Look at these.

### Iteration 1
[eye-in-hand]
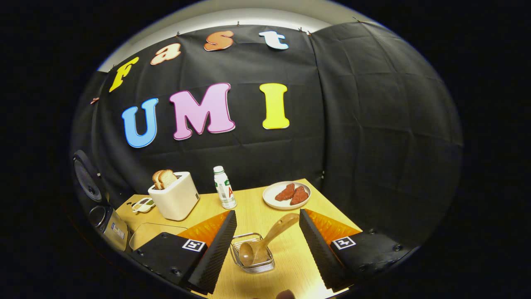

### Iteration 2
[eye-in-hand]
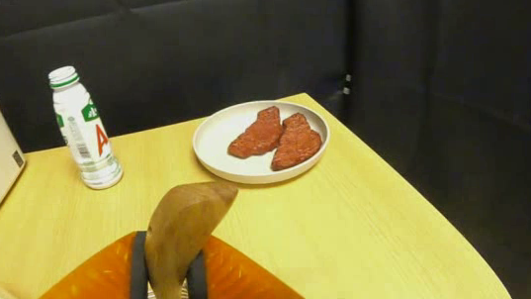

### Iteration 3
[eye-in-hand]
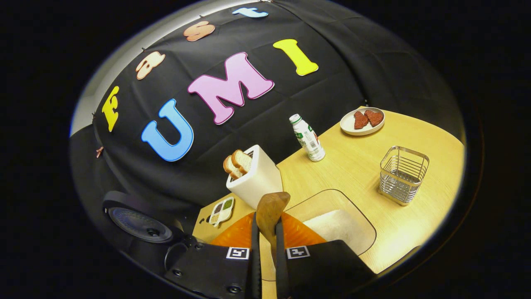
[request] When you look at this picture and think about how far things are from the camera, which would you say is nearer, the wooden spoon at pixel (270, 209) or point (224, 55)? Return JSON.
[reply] {"estimate": "wooden spoon at pixel (270, 209)"}
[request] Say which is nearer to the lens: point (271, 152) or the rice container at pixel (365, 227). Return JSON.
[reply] {"estimate": "rice container at pixel (365, 227)"}
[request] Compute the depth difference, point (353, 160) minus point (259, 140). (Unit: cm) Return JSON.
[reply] {"estimate_cm": -30.4}
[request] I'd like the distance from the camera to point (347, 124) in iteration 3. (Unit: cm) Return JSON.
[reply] {"estimate_cm": 51.2}
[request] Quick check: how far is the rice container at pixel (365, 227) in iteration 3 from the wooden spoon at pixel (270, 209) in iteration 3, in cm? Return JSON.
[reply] {"estimate_cm": 24.1}
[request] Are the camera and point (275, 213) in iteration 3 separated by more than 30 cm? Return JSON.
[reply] {"estimate": false}
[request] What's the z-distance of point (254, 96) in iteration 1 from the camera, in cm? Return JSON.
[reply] {"estimate_cm": 68.6}
